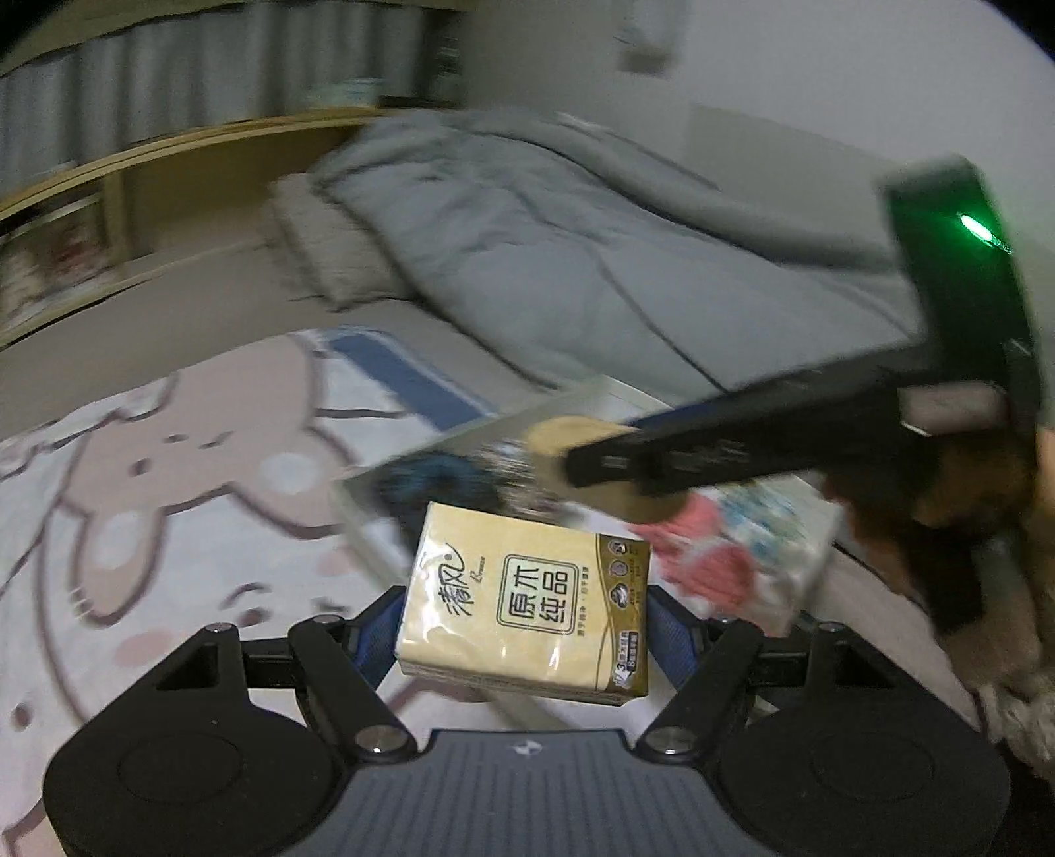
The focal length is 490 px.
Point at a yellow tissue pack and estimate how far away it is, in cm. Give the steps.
Pixel: (528, 604)
Opposite edges: (408, 586), (646, 630)
Apparent span = sqrt((646 - 408)^2 + (630 - 586)^2) = 242 px
Physical span: about 6.8 cm
Distance = focal length * physical span / apparent span = 490 * 6.8 / 242 = 13.8 cm
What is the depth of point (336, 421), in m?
0.44
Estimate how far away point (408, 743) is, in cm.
6.0
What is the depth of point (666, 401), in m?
0.48
